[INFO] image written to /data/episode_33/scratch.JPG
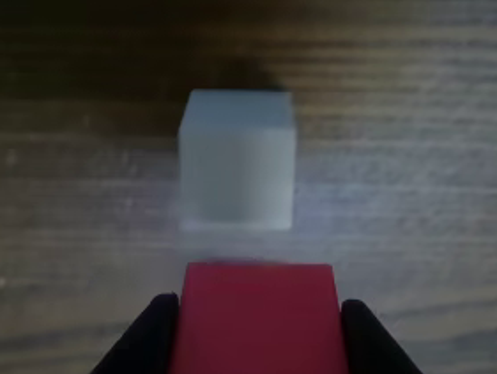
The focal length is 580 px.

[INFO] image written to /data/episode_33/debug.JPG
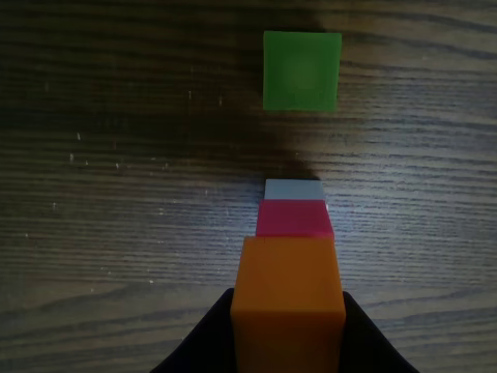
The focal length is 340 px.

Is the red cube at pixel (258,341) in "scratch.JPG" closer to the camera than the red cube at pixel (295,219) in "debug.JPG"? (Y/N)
Y
